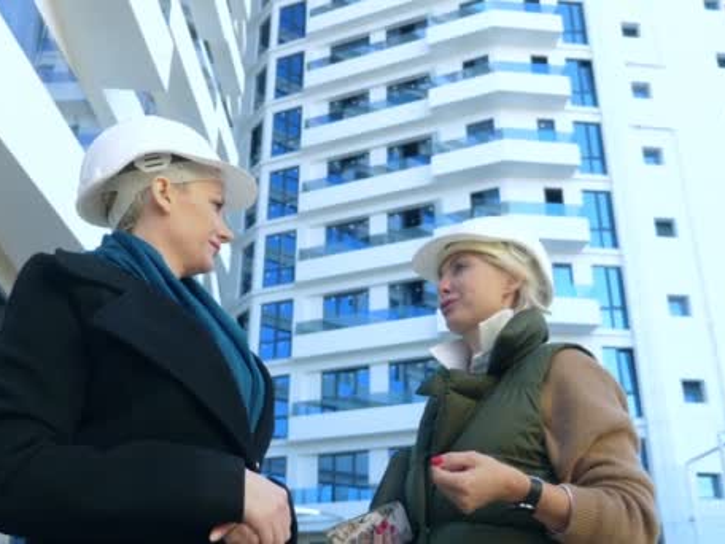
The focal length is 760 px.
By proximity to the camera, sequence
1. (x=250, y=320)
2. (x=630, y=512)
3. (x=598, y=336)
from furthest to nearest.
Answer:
1. (x=250, y=320)
2. (x=598, y=336)
3. (x=630, y=512)

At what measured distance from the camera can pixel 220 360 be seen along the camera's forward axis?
1.50 meters

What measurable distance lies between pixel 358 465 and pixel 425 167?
10241 mm

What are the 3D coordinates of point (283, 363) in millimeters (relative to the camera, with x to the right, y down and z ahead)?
(-2683, 3121, 26074)

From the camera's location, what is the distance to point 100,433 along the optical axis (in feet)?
4.59

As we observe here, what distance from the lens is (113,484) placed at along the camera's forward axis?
1.22 metres

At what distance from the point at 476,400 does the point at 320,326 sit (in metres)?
23.5

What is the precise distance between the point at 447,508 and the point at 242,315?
27.1 meters

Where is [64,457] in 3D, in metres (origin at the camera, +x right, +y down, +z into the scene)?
(-0.48, 0.30, 1.24)

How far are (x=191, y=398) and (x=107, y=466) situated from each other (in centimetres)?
23

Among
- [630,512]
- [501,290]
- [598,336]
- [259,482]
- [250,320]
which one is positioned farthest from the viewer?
[250,320]

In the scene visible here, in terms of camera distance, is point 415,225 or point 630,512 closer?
point 630,512

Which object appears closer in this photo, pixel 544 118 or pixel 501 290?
pixel 501 290

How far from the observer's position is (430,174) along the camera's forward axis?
26094 millimetres

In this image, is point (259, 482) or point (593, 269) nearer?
point (259, 482)

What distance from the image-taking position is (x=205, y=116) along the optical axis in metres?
12.3

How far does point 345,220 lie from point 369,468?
9.09 meters

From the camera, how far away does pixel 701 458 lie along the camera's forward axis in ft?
70.2

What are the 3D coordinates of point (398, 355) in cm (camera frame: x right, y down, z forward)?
(113, 264, 2410)

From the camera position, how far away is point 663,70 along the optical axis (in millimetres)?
27607

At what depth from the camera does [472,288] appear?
7.69 feet

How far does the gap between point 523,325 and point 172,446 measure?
111 cm

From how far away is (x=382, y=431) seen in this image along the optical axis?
2285cm
